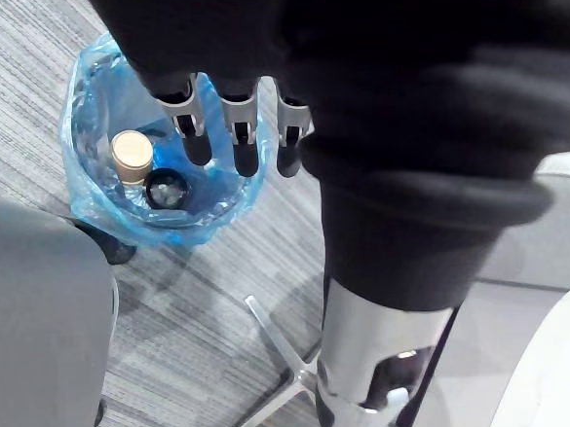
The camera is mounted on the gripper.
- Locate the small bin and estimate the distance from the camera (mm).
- (x=79, y=97), 297 millimeters
